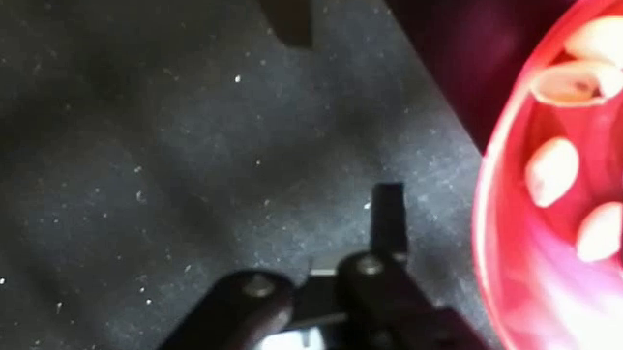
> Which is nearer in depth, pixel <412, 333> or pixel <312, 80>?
pixel <412, 333>
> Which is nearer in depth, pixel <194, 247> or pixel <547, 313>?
pixel <547, 313>
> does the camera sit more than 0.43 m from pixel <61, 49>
no
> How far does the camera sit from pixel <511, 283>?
0.17 m
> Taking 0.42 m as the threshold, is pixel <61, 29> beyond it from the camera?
no
